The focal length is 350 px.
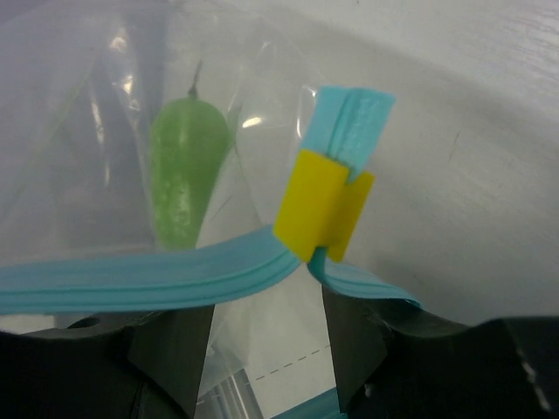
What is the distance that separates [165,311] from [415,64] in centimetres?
11.9

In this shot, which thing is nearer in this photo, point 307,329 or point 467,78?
point 467,78

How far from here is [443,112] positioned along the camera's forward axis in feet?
0.39

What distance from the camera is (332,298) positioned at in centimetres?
11.2

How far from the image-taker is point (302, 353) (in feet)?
0.71

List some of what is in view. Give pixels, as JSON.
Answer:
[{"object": "zip strip", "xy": [148, 275]}]

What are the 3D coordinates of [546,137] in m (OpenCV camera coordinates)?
(0.072, -0.020, 0.092)

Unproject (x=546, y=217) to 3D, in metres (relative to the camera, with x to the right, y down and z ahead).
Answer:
(0.073, 0.002, 0.093)

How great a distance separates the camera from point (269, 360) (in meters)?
0.26

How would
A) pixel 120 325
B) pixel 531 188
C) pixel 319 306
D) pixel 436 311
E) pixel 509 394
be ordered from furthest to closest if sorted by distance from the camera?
pixel 319 306
pixel 436 311
pixel 531 188
pixel 120 325
pixel 509 394

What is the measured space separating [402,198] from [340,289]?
58mm

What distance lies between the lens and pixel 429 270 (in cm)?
12.9

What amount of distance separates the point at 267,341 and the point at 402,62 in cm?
21.0

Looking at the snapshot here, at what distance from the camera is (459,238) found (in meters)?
0.12

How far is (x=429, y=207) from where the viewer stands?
126 mm

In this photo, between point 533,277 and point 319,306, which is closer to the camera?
point 533,277

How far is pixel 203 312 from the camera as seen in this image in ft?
0.38

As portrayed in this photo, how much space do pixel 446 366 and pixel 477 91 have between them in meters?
0.10
